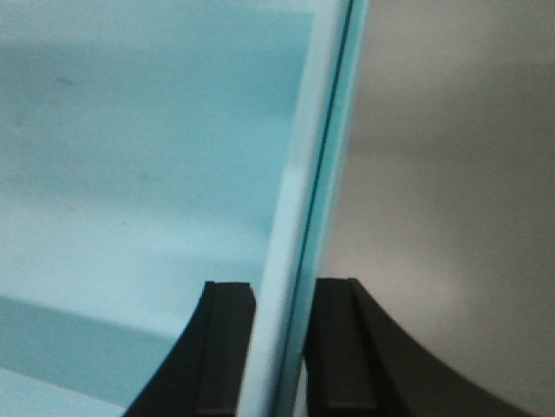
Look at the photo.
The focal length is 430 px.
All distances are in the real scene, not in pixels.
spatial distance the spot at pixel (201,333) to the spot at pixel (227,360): 1.0 centimeters
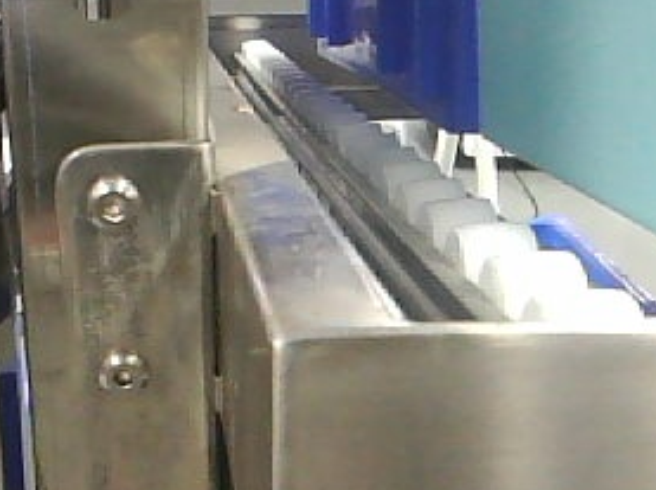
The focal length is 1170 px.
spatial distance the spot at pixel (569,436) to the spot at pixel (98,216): 14.2 centimeters
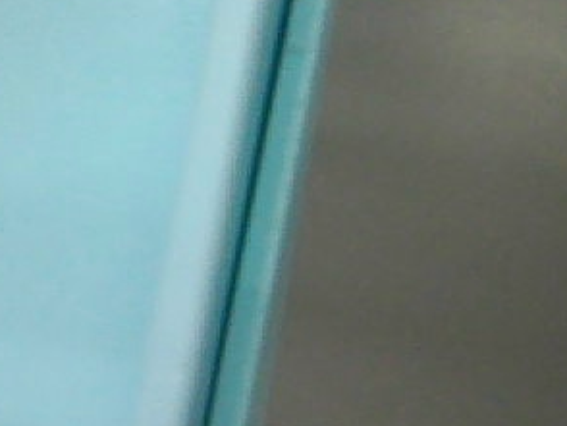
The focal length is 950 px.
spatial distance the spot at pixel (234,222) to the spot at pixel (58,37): 6.5 centimeters
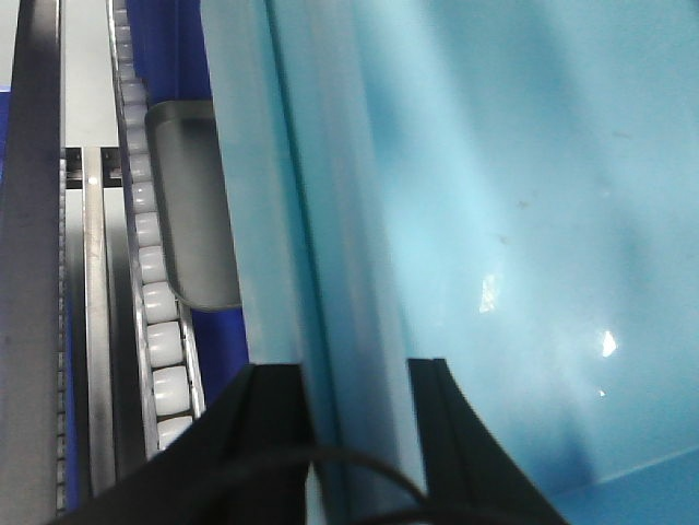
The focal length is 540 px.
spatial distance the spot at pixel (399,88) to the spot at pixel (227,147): 9.4 centimeters
